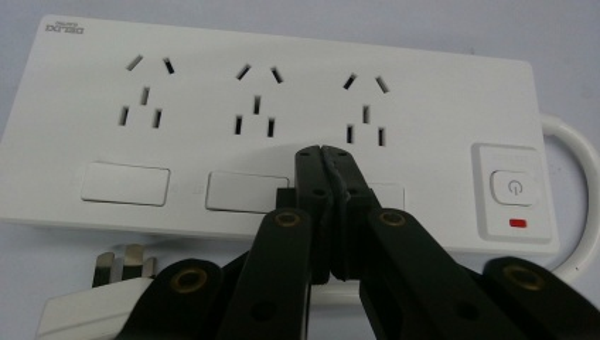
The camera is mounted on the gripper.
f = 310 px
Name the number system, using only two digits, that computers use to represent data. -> Binary
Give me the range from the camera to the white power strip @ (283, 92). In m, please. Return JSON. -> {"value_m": 0.124}
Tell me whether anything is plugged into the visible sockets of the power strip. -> No, they're empty.
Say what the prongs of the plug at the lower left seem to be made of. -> Metal
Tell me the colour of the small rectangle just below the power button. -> The small rectangle is red.
